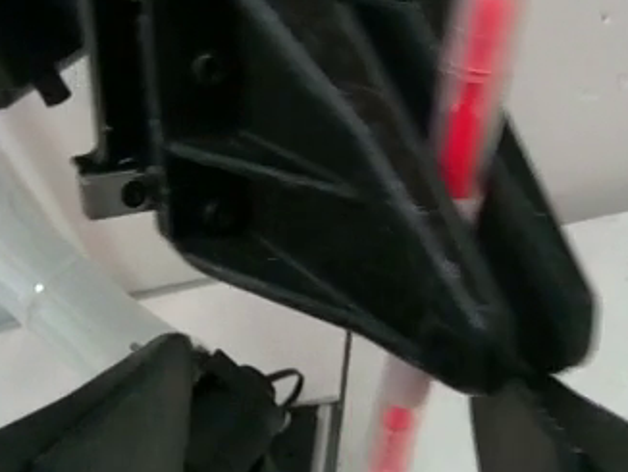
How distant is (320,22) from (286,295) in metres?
0.050

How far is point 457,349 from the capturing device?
11.5cm

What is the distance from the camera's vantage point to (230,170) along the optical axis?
150 millimetres

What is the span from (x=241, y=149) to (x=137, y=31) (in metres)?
0.035

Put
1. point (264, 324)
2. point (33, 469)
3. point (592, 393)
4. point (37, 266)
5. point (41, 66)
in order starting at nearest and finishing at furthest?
point (33, 469)
point (41, 66)
point (37, 266)
point (592, 393)
point (264, 324)

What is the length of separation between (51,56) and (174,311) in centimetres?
56.8

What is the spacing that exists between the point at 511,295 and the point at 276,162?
0.167 feet

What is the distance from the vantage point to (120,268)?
85.9 cm

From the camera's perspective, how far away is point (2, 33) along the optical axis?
258 mm

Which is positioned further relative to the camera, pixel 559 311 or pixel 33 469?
pixel 559 311

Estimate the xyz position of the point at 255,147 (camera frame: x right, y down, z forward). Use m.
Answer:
(-0.011, -0.017, 0.149)

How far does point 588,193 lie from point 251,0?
25.67 inches

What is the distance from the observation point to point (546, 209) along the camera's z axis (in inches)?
4.73

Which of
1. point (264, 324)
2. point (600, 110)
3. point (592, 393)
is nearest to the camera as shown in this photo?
point (592, 393)

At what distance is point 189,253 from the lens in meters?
0.157

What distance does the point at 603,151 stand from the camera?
689 millimetres

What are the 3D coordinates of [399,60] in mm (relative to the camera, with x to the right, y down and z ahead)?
(15, -30, 130)

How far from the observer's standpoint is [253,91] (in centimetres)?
15.0

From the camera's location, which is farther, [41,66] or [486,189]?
[41,66]

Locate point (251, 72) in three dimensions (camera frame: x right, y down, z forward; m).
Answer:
(-0.012, -0.032, 0.149)

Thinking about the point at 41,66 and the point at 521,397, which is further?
the point at 41,66

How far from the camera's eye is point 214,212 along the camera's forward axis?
0.157m

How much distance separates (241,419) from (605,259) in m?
0.352
